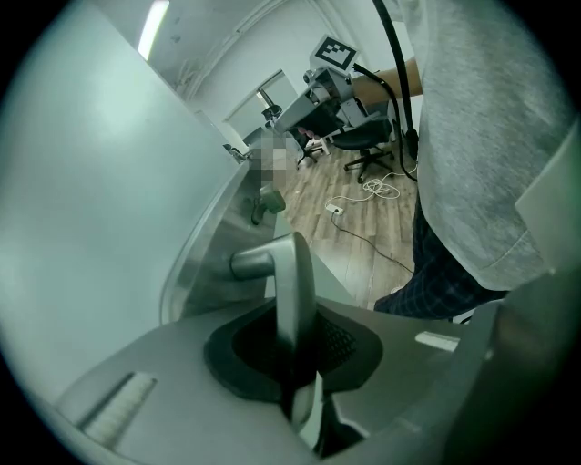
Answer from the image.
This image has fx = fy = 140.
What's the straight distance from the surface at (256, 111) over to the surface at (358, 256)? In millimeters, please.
3519mm
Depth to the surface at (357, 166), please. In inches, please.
60.5in
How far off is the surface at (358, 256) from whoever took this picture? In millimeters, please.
976mm
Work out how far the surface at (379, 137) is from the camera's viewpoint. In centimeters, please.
95.9cm
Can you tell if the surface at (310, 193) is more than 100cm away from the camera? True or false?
True
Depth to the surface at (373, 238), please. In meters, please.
0.979m
